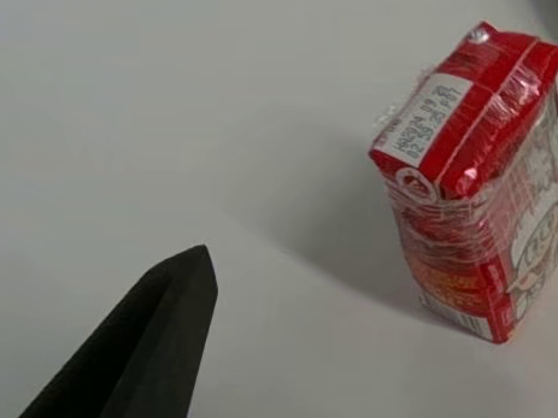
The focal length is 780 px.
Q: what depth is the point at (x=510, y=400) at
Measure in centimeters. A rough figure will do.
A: That's 23 cm.
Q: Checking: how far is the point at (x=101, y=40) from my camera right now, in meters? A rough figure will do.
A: Depth: 0.37 m.
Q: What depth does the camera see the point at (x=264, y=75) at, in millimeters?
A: It's about 333 mm away.
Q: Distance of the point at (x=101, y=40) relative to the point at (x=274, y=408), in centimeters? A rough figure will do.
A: Just about 20 cm.
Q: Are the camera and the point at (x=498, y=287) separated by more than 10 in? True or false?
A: False.
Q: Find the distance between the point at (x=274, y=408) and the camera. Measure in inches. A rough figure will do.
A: The depth is 10 in.
